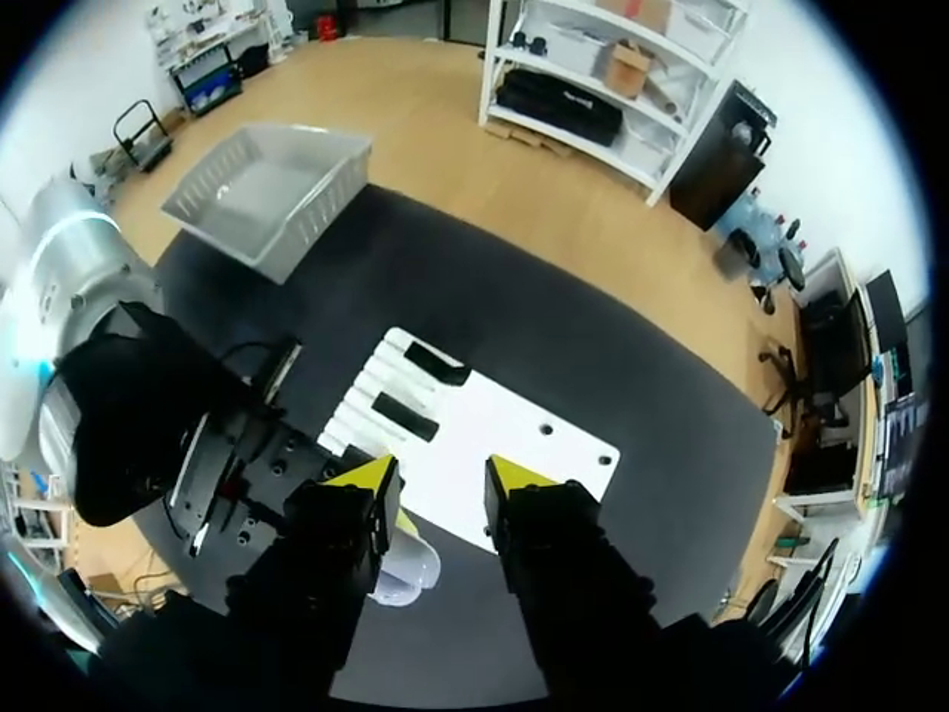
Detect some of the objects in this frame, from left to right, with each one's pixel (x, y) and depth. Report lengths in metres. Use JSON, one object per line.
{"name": "gray plastic basket", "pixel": [264, 195], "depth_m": 0.420}
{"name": "white plastic board", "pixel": [479, 419], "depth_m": 0.315}
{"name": "black case", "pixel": [549, 100], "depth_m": 1.299}
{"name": "white shelf", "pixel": [604, 153], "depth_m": 1.364}

